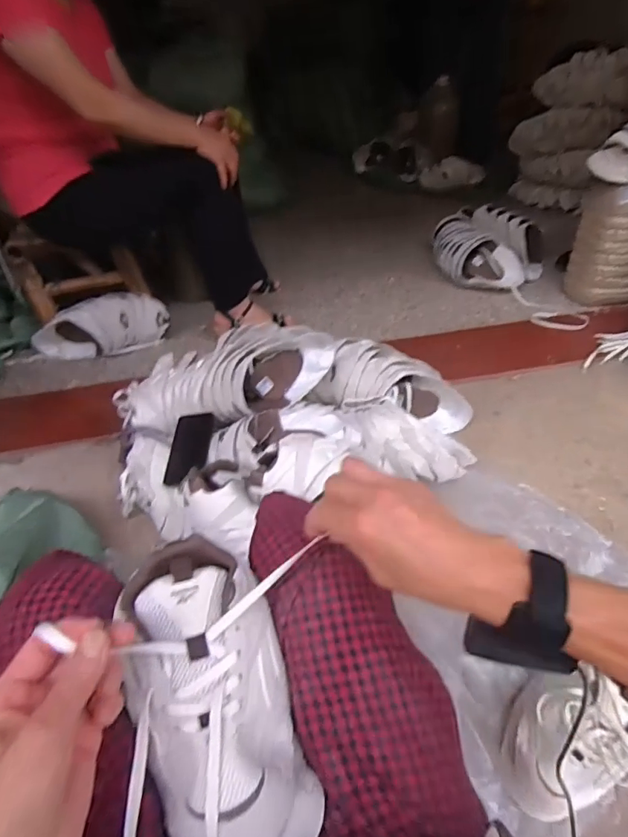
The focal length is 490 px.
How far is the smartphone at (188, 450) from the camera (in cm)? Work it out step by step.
Edges: (194, 415), (177, 486)
Actual span across the line of sight: about 14.0 cm
Apparent span = sqrt((194 - 177)^2 + (486 - 415)^2) = 73 px
Depth = focal length * actual span / apparent span = 490 * 14.0 / 73 = 94.0 cm
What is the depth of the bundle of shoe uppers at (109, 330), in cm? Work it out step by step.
Edges: (32, 346), (167, 309)
Actual span across the line of sight: about 37.3 cm
Apparent span = sqrt((167 - 32)^2 + (346 - 309)^2) = 140 px
Depth = focal length * actual span / apparent span = 490 * 37.3 / 140 = 130.6 cm
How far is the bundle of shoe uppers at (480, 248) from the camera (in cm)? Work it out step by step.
Edges: (432, 247), (543, 247)
Actual span across the line of sight: about 36.0 cm
Apparent span = 543 - 432 = 111 px
Depth = focal length * actual span / apparent span = 490 * 36.0 / 111 = 158.9 cm
